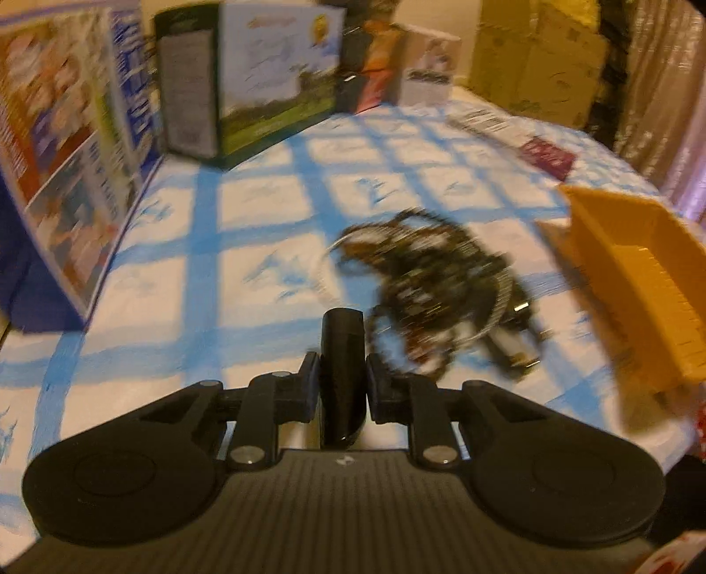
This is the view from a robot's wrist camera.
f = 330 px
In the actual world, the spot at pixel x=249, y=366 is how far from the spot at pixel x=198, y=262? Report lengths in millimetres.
106mm
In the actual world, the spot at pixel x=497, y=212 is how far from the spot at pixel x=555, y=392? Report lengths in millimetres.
231mm
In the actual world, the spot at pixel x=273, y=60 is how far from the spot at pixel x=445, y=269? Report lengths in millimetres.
321mm
